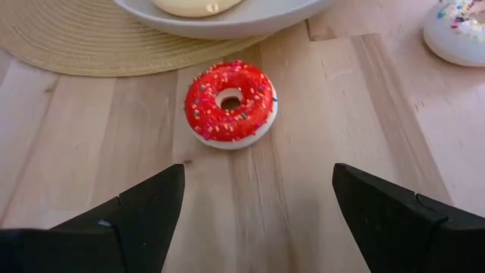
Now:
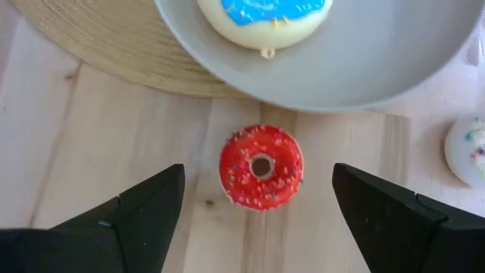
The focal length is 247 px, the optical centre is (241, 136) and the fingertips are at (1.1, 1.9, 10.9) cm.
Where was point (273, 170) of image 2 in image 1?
[241, 99]
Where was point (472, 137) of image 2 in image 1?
[444, 14]
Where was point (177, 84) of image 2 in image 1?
[145, 67]
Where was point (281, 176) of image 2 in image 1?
[249, 97]
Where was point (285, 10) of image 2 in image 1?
out of view
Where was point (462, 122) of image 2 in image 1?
[430, 11]
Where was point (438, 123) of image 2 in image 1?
[411, 30]
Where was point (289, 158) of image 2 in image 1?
[253, 80]
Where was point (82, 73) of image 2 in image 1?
[59, 84]
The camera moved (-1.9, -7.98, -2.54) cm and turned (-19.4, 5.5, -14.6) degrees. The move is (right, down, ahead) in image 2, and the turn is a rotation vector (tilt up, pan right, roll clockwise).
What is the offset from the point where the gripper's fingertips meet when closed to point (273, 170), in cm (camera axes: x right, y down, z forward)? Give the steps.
Match in image 1: (241, 99)
Lens distortion: small
Corrected for the turn = (241, 99) rotated by (19.4, -5.5, 14.6) degrees = (238, 4)
Disparity in y = 4 - 170 = -166 px
Pixels from centre = 4 - 136 = -132 px
Depth = (focal length · move down - pixels from centre · move ahead) / disparity = (247 · (-7.98) - (-132) · (-2.54)) / (-166) = (-1971.06 - 335.28) / (-166) = -2306.34 / (-166) = 13.9 cm
Right of the camera = (x - centre x) · depth / focal length = (273 - 241) · 13.9 / 247 = 1.8 cm
Down from the camera = (y - centre y) · depth / focal length = (170 - 136) · 13.9 / 247 = 1.9 cm
Offset = (right, down, depth) - fingertips = (1.8, 1.9, 13.9) - (1.1, 1.9, 10.9) = (0.7, 0.0, 3.0) cm
Is that point where the fingertips would close? no
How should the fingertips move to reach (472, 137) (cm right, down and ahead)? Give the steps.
Match in image 1: (444, 14)
Lens distortion: small
Corrected for the turn = (444, 14) rotated by (19.4, -5.5, 14.6) degrees = (482, -30)
Disparity in y = -30 - 137 = -167 px
Pixels from centre = -30 - 136 = -166 px
Depth = (focal length · move down - pixels from centre · move ahead) / disparity = (247 · (-7.98) - (-166) · (-2.54)) / (-167) = (-1971.06 - 421.64) / (-167) = -2392.7 / (-167) = 14.3 cm
Right of the camera = (x - centre x) · depth / focal length = (472 - 241) · 14.3 / 247 = 13.4 cm
Down from the camera = (y - centre y) · depth / focal length = (137 - 136) · 14.3 / 247 = 0.1 cm
Offset = (right, down, depth) - fingertips = (13.4, 0.1, 14.3) - (1.1, 1.9, 10.9) = (12.3, -1.8, 3.4) cm
Is that point where the fingertips would close? no
